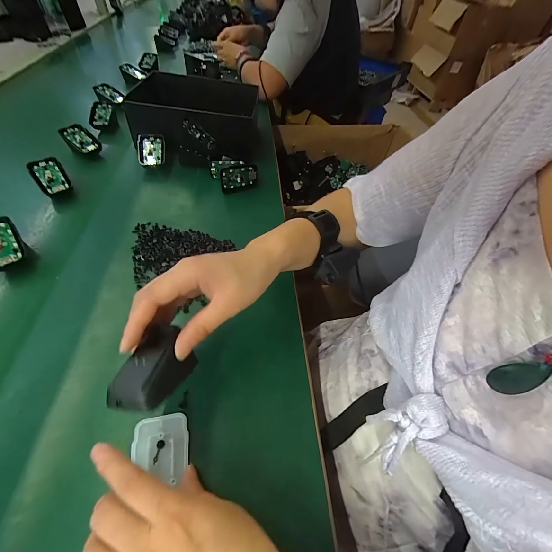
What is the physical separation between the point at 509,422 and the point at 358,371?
161 millimetres

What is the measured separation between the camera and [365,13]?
1934mm

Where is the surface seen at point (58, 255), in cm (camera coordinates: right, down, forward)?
(-29.2, -2.7, 36.5)

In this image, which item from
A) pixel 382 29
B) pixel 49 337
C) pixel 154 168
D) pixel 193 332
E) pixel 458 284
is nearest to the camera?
pixel 458 284

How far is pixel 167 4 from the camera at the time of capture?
1.79m

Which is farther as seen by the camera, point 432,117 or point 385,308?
point 432,117

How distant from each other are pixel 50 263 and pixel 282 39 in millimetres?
699

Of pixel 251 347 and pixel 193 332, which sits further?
pixel 251 347

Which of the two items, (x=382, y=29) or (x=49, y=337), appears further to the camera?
(x=382, y=29)

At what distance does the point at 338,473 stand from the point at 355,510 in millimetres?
32

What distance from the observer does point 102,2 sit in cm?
110.7

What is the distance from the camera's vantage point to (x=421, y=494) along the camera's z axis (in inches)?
9.37

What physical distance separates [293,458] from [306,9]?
0.89 metres

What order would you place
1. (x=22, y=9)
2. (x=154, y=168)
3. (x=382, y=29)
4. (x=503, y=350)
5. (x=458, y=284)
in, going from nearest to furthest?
(x=503, y=350) < (x=458, y=284) < (x=154, y=168) < (x=22, y=9) < (x=382, y=29)

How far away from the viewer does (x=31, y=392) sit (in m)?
0.26

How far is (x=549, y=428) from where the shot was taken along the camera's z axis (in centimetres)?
14.2

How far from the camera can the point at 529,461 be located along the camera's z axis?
0.488 ft

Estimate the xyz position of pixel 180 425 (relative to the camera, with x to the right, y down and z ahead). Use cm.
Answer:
(-8.8, 13.7, 25.0)

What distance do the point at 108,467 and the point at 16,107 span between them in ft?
2.72

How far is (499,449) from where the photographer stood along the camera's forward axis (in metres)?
0.16

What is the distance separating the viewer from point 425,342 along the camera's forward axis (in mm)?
201

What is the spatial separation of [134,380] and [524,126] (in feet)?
1.03

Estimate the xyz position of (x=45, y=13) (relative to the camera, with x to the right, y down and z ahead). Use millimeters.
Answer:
(-689, -785, 813)
